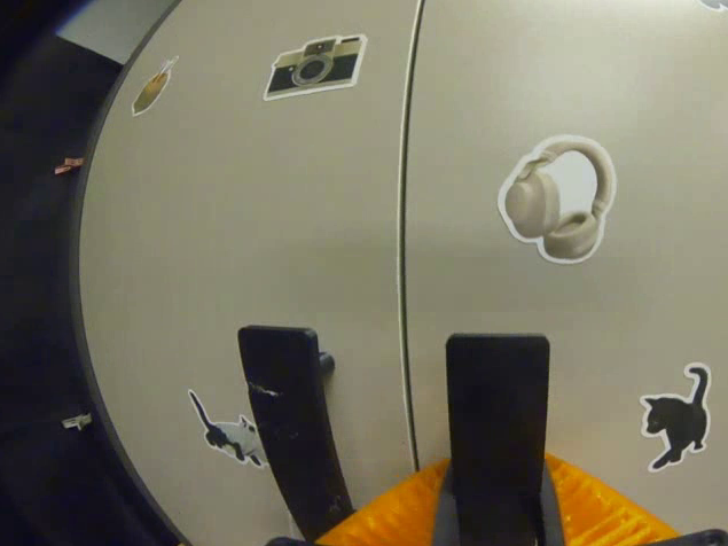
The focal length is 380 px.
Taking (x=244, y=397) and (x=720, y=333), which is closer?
(x=720, y=333)

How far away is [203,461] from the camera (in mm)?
180

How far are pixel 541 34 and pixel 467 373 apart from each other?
0.511ft

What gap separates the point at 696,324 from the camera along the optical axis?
0.311ft

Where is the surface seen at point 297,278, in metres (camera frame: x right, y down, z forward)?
(-0.027, 0.002, 0.149)

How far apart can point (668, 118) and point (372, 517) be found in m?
0.198

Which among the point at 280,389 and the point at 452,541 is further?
the point at 280,389

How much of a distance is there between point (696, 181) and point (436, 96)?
0.364 ft

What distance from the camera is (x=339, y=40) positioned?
14.5 centimetres

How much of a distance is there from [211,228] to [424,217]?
10.2 centimetres

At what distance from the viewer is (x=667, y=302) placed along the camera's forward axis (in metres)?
0.100

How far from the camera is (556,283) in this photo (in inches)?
4.52

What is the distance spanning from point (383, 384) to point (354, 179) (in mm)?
90

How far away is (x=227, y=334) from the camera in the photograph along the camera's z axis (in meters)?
0.163

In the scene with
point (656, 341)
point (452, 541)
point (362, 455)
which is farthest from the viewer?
point (362, 455)

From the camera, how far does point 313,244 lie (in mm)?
146

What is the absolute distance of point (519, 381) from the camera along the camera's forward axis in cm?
8.9

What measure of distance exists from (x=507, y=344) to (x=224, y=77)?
20.6 centimetres

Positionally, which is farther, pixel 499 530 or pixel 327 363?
pixel 327 363

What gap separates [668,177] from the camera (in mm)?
98

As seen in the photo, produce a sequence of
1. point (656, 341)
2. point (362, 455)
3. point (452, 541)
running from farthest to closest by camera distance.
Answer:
point (362, 455)
point (656, 341)
point (452, 541)

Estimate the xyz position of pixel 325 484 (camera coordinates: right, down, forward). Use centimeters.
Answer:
(-2.1, 8.3, 11.2)

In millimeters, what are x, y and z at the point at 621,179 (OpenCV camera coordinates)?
(90, -41, 105)
